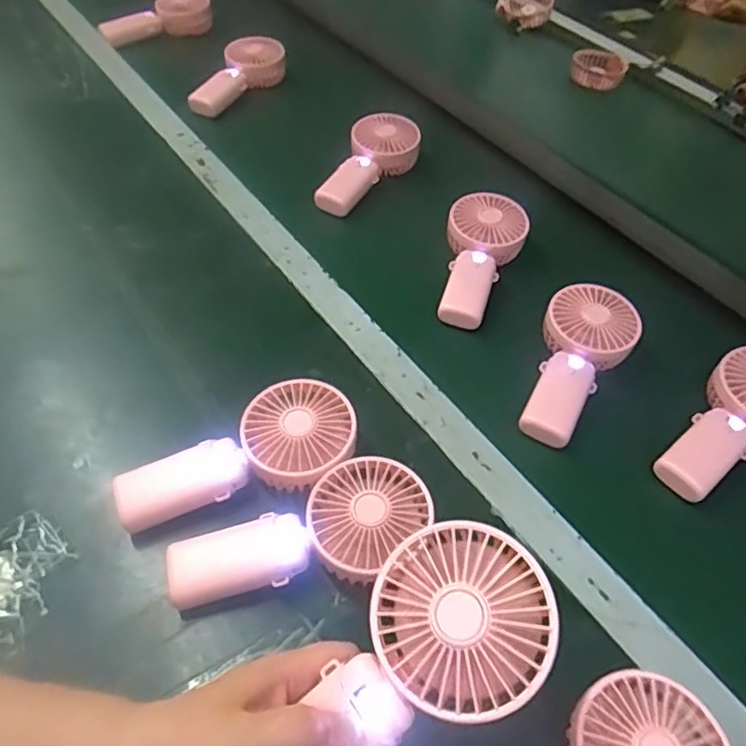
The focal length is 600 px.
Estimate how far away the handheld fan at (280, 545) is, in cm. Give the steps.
Edge pixels: (175, 608), (427, 489)
True span ≈ 19.4 cm
Span in pixels = sqrt((427 - 175)^2 + (608 - 489)^2) = 279 px
Distance from the camera = focal length * true span / span in pixels = 600 * 19.4 / 279 = 41.7 cm
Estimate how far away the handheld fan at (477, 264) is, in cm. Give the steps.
Edge pixels: (498, 193), (453, 327)
True span ≈ 15.3 cm
Span in pixels = sqrt((498 - 453)^2 + (327 - 193)^2) = 141 px
Distance from the camera = focal length * true span / span in pixels = 600 * 15.3 / 141 = 65.1 cm
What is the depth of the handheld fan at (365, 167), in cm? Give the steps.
Edge pixels: (400, 114), (342, 217)
True span ≈ 14.6 cm
Span in pixels = sqrt((400 - 342)^2 + (217 - 114)^2) = 118 px
Distance from the camera = focal length * true span / span in pixels = 600 * 14.6 / 118 = 74.2 cm
